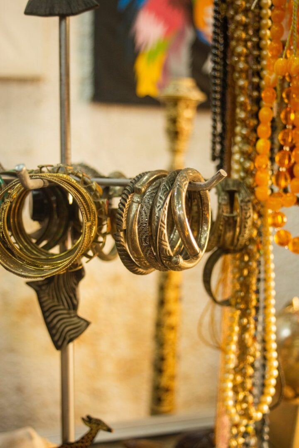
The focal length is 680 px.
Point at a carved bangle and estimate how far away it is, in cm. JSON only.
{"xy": [123, 227], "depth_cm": 46.7}
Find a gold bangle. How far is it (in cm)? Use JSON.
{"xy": [162, 231], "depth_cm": 44.9}
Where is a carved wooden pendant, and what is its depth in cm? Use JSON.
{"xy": [61, 306], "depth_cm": 52.2}
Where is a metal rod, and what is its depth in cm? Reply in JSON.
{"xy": [65, 158], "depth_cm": 54.6}
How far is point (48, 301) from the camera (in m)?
0.518
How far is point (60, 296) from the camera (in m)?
0.522
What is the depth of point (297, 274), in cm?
64.4
